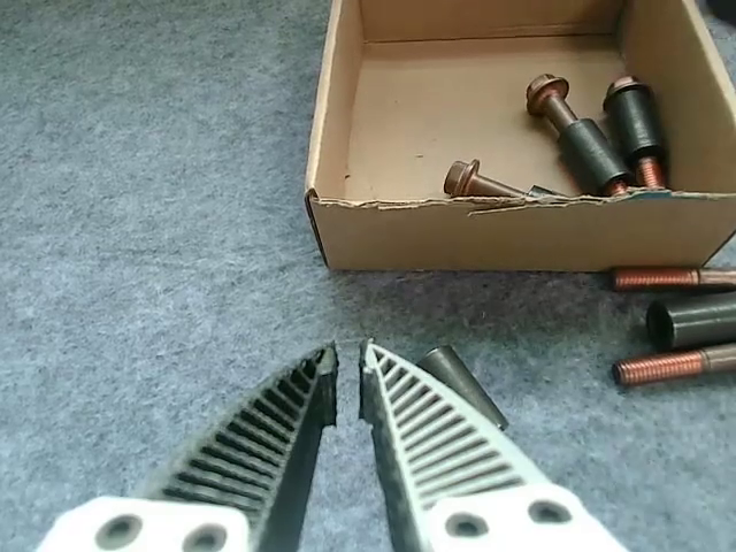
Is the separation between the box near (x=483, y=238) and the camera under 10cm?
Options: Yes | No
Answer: No
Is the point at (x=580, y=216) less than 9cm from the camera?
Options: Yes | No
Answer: No
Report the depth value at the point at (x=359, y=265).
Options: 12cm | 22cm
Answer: 22cm
